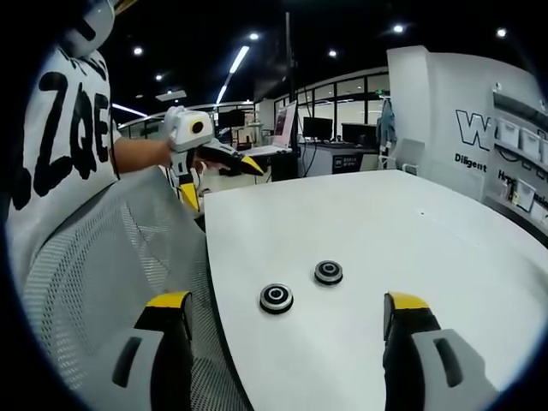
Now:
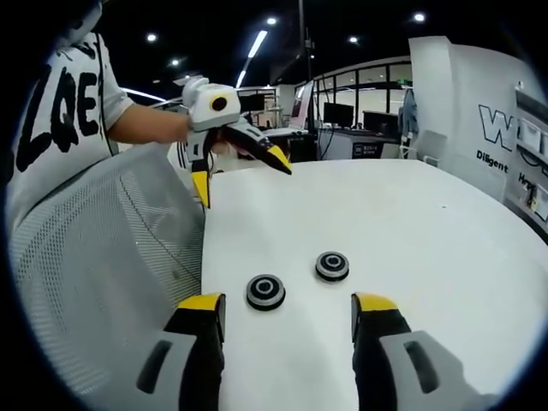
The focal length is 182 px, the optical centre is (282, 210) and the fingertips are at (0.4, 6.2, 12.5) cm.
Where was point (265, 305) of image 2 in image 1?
[277, 309]
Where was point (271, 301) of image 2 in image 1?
[282, 306]
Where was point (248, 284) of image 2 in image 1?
[261, 292]
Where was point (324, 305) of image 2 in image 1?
[325, 306]
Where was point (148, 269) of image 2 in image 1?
[152, 286]
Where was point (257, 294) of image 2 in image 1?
[270, 300]
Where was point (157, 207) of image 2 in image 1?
[162, 227]
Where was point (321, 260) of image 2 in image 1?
[319, 268]
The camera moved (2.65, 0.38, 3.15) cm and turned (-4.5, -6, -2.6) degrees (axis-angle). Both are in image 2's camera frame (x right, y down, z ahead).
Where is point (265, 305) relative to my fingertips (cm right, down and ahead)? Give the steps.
Match in image 1: (277, 309)
Lens distortion: significant, but it mostly cancels in the depth
Corrected for the turn = (277, 309) rotated by (4.5, 6, 2.6) degrees = (292, 291)
Shift in x = 292 - 265 = 27 px
Pixels from centre = 292 - 282 = 10 px
Depth = (focal length * move right - pixels from centre * move ahead) / shift = (182 * 2.65 - 10 * 3.15) / 27 = (482.3 - 31.5) / 27 = 450.8 / 27 = 16.7 cm
Right of the camera: about -1.8 cm
Down from the camera: about 9.7 cm
Offset = (right, down, depth) - fingertips = (-1.8, 9.7, 16.7) - (0.4, 6.2, 12.5) = (-2.2, 3.5, 4.2) cm
Between the fingers? no
